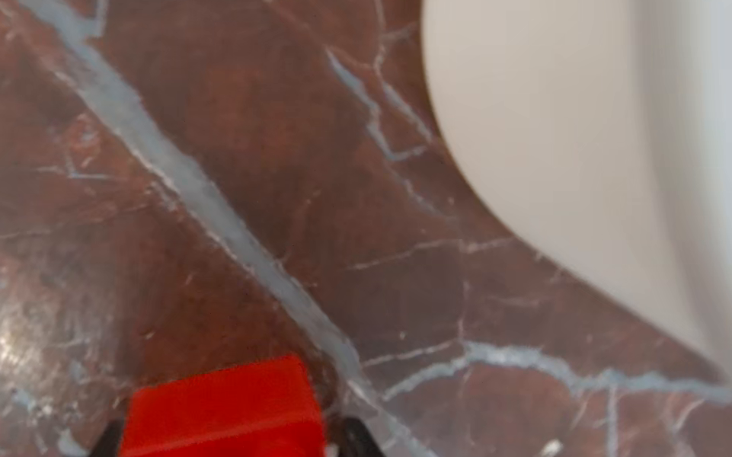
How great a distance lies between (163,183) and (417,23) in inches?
2.09

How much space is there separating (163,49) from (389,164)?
0.046 meters

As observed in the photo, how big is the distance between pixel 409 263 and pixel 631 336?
1.91 inches

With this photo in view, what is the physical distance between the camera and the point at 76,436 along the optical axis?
0.091 metres

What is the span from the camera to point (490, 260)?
0.109m

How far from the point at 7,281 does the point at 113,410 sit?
0.030 meters

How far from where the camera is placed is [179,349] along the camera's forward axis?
94 millimetres

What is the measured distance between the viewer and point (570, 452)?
4.90 inches

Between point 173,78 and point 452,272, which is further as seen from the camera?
point 452,272

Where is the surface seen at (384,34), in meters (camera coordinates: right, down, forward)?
(0.003, -0.033, 0.093)

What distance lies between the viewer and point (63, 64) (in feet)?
0.250

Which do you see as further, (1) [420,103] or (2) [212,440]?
(1) [420,103]

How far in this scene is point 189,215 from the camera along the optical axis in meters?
0.089

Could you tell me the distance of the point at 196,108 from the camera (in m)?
0.085

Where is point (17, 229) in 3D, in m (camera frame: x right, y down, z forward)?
(-0.061, 0.001, 0.080)

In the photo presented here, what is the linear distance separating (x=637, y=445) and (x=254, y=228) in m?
0.091

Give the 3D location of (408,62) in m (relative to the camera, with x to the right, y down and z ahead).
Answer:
(0.007, -0.028, 0.096)

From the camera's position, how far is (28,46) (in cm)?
7.4

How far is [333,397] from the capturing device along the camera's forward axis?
106mm

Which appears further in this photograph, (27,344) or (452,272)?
(452,272)

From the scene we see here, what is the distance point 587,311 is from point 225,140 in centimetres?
7.8
